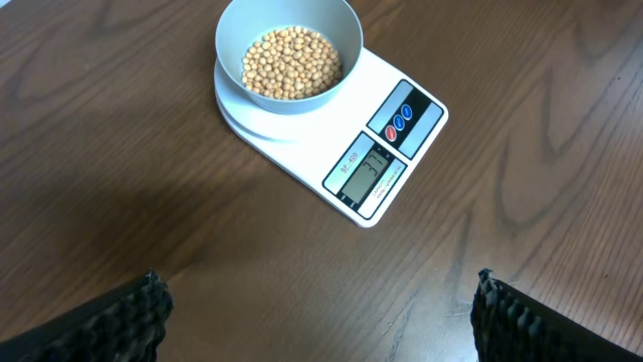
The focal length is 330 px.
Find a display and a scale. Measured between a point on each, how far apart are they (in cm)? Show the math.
Display: pixel (360, 182), depth: about 30.3 cm
Scale: pixel (349, 147), depth: about 30.8 cm
Offset across the image: about 3.4 cm
Depth offset = 30.8 - 30.3 = 0.5 cm
Distance = sqrt(offset across the image^2 + depth offset^2) = sqrt(3.4^2 + 0.5^2) = 3.4 cm
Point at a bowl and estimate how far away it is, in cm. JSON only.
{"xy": [251, 16], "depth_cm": 29.2}
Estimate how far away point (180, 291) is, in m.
0.285
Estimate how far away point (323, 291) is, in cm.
29.1
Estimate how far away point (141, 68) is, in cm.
34.6
